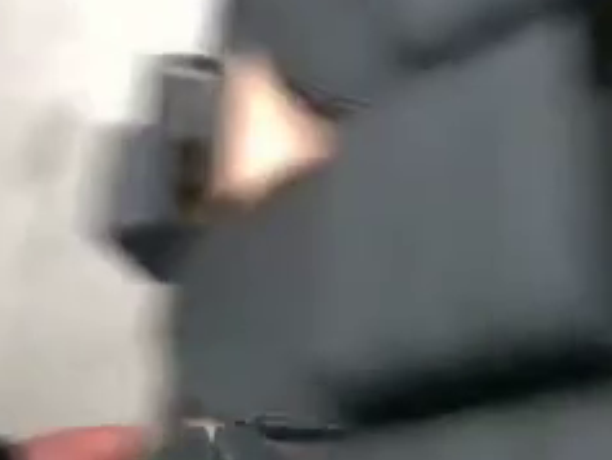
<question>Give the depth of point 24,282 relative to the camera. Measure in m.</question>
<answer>Looks like 1.469 m.</answer>
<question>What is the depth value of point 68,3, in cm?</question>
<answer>Maybe 180.7 cm.</answer>
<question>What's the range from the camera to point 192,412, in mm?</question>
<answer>255 mm, roughly.</answer>
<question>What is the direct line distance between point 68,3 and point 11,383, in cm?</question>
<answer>They're about 87.5 cm apart.</answer>
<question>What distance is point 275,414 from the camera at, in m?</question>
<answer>Around 0.245 m.</answer>
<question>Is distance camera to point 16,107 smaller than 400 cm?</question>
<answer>Yes.</answer>
